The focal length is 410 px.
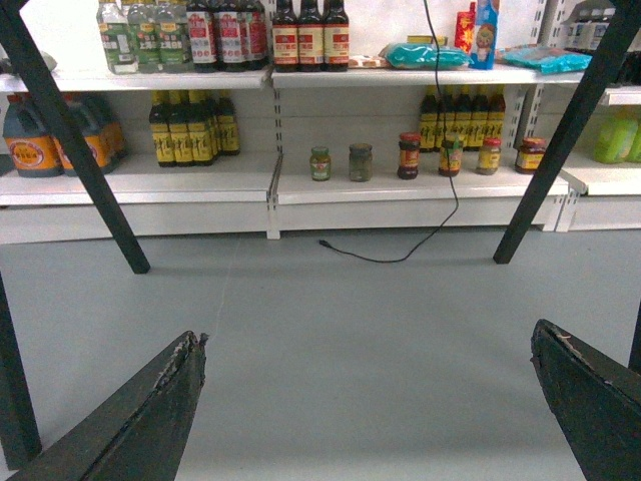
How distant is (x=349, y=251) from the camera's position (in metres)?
1.248

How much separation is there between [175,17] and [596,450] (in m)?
1.319

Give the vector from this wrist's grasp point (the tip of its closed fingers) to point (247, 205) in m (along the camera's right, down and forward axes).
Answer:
(-0.249, -0.150, 1.129)

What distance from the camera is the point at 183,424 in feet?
0.295

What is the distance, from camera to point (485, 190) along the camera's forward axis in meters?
1.218

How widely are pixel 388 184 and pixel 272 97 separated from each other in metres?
0.548

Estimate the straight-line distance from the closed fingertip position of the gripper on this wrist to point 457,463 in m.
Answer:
0.694

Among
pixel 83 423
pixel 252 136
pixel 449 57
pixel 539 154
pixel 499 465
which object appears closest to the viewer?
pixel 83 423

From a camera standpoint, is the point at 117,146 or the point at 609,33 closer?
the point at 609,33

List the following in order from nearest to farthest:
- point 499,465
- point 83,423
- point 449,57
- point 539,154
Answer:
point 83,423, point 499,465, point 449,57, point 539,154

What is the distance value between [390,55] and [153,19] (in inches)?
25.70

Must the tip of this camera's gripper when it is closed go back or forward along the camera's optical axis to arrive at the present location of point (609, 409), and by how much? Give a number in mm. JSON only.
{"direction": "back", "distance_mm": 24}

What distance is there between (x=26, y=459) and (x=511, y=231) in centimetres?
116.4

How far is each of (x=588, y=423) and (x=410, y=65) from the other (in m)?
1.176

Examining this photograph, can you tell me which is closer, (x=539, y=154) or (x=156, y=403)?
(x=156, y=403)

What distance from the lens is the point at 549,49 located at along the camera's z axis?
3.990ft

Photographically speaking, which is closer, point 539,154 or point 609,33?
point 609,33

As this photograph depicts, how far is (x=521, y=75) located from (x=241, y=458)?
1.157 meters

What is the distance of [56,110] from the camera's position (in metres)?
0.782

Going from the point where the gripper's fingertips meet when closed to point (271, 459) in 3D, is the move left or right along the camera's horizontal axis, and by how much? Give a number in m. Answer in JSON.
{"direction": "left", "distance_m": 0.102}

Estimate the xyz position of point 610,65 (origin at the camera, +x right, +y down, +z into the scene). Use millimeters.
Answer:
(541, -347, 764)

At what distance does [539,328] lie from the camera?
101 millimetres

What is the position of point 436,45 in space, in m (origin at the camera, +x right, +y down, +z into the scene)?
(0.308, -0.572, 1.136)

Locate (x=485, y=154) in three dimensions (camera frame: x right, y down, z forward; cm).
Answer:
(50.0, -29.5, 127.4)

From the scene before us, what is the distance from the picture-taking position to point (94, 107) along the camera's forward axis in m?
1.280

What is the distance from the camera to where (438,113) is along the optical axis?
4.706 ft

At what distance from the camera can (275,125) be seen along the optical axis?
149.6cm
